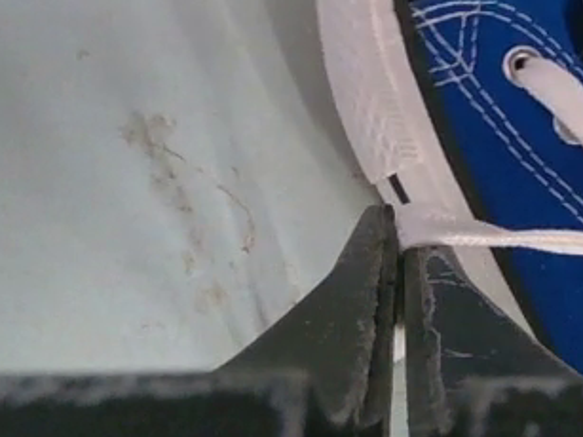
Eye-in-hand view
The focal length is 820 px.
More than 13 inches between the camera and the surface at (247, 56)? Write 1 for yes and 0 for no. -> 0
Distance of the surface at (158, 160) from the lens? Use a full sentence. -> The camera sees the surface at (158, 160) at a depth of 7.8 inches.
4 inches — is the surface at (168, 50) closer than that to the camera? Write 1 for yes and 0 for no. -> 0
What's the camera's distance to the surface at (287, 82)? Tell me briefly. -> The surface at (287, 82) sits 8.4 inches from the camera.
